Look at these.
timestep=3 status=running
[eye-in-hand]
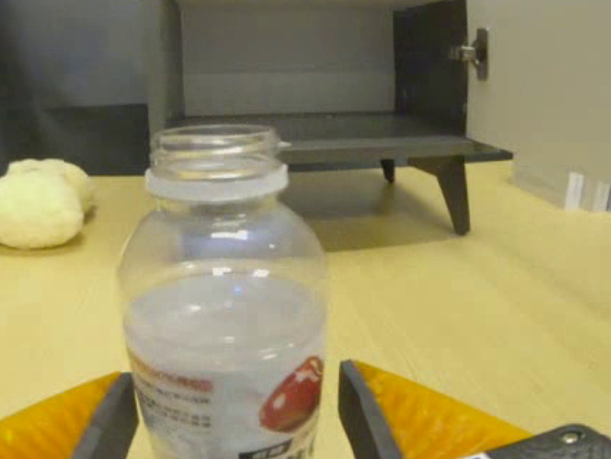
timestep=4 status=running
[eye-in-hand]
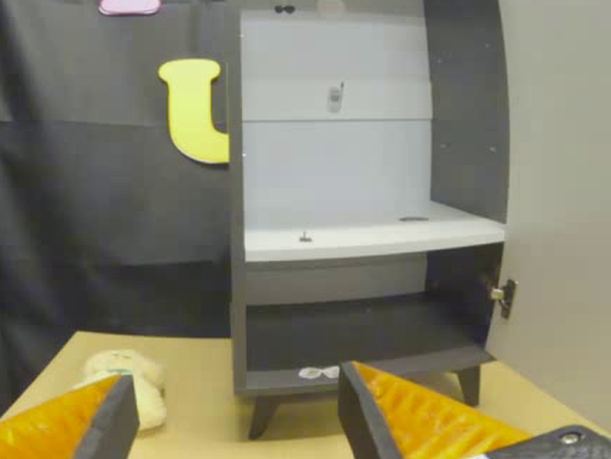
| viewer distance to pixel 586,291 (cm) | 44 |
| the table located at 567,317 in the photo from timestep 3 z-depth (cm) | 38 |
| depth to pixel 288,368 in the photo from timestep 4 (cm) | 63 |
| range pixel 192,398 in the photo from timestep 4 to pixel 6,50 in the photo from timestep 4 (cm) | 115 |
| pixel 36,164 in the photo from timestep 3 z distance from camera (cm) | 55 |
